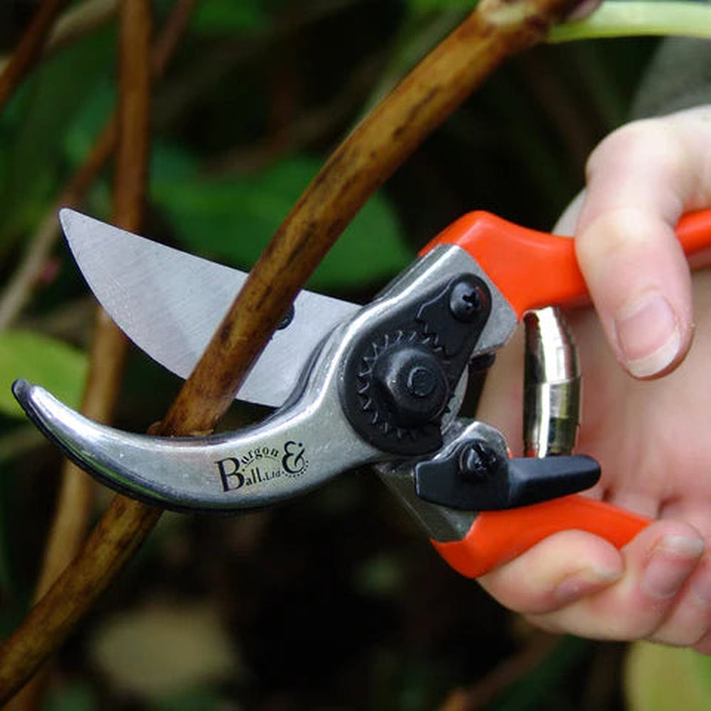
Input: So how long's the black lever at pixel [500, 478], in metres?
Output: 0.039 m
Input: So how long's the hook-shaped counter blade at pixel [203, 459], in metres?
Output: 0.067 m
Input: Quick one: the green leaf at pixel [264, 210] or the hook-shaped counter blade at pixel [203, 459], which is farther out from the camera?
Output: the green leaf
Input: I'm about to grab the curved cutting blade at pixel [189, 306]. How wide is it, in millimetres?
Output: 23 mm
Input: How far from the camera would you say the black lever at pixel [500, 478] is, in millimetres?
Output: 412 mm
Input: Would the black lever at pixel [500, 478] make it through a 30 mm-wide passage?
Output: yes
